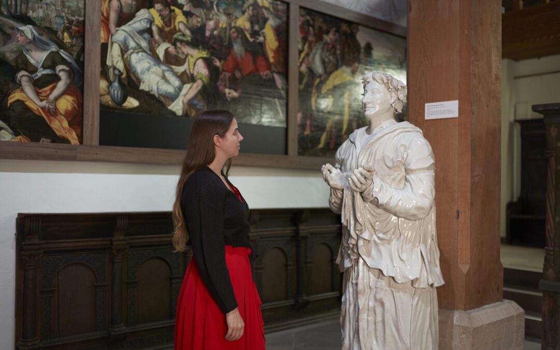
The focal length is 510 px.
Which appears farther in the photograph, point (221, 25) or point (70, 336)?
point (221, 25)

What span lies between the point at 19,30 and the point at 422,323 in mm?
3652

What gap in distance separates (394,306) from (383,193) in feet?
2.00

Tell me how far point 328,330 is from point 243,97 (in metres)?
2.70

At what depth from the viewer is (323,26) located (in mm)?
6262

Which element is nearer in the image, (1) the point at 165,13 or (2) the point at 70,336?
(2) the point at 70,336

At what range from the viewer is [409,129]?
271cm

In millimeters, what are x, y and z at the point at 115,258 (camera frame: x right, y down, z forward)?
(-1395, 709, 4367)

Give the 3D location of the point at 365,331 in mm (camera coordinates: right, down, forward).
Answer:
(442, 811, 2660)

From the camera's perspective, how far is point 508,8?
7.26 m

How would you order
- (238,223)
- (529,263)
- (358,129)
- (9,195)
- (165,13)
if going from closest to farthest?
1. (238,223)
2. (358,129)
3. (9,195)
4. (165,13)
5. (529,263)

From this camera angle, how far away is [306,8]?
19.9 ft

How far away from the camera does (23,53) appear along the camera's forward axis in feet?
13.4

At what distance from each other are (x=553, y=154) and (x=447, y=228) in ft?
4.45

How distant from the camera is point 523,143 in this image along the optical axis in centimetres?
856

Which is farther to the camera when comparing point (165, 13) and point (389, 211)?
point (165, 13)

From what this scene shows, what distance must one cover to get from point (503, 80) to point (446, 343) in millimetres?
6750

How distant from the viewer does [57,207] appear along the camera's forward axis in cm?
423

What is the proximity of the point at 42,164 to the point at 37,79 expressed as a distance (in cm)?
69

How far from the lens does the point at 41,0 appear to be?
4164 mm

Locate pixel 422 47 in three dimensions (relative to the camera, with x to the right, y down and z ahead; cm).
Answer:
(98, -88, 355)

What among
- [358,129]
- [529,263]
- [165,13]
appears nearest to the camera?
[358,129]

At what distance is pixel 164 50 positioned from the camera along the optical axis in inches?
193
